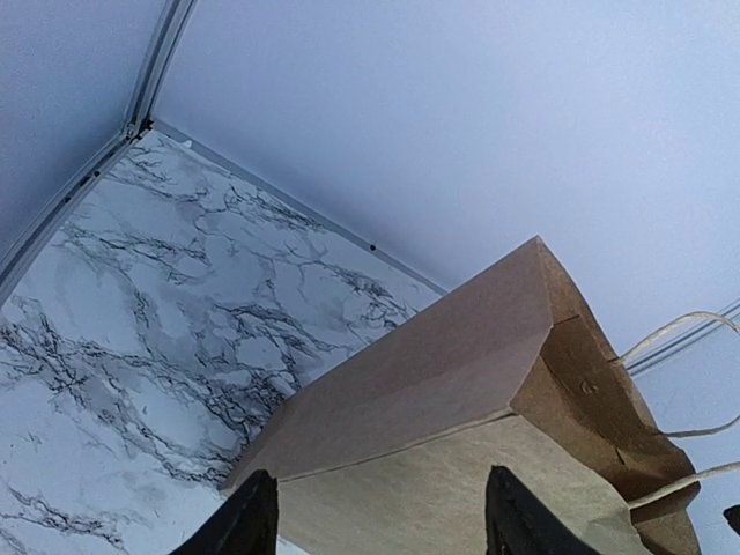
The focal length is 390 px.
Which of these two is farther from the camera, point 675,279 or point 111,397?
point 675,279

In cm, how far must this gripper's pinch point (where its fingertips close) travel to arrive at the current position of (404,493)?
8.3

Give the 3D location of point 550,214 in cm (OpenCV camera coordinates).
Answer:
(27.9, -11.3, 57.8)

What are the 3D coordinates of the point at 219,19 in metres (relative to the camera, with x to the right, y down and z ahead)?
(-0.201, -0.339, 0.390)

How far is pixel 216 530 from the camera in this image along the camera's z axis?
0.206ft

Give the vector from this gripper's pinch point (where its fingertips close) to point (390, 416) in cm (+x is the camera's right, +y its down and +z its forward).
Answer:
(0.5, 0.8, 8.2)

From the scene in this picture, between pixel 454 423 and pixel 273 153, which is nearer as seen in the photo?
pixel 454 423

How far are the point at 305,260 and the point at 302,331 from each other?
4.29 inches

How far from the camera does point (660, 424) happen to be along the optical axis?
74.6 cm

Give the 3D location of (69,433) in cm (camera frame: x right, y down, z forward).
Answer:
(-25.8, 12.4, 24.2)

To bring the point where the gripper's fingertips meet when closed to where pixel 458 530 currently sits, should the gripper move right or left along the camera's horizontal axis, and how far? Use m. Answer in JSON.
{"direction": "right", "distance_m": 0.039}

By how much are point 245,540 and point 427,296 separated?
599 millimetres

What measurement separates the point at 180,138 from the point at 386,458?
1.795 ft

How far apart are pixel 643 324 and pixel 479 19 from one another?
0.75 meters

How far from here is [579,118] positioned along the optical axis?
45.7 centimetres

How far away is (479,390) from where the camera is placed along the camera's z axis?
139 millimetres

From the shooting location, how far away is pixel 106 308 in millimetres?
319

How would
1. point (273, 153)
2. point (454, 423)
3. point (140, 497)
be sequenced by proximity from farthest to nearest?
point (273, 153) → point (140, 497) → point (454, 423)

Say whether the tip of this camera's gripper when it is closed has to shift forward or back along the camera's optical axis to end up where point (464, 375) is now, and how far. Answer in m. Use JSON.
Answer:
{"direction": "forward", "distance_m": 0.065}

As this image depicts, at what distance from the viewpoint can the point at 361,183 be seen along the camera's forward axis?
57.0 centimetres

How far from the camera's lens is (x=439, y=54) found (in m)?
0.42

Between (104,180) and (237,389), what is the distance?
0.971 ft

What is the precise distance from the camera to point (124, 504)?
0.24 meters

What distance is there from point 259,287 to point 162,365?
0.16 meters

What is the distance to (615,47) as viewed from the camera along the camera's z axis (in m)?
0.38

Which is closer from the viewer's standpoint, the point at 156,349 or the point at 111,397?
the point at 111,397

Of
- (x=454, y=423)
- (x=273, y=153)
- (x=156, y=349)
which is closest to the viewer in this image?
(x=454, y=423)
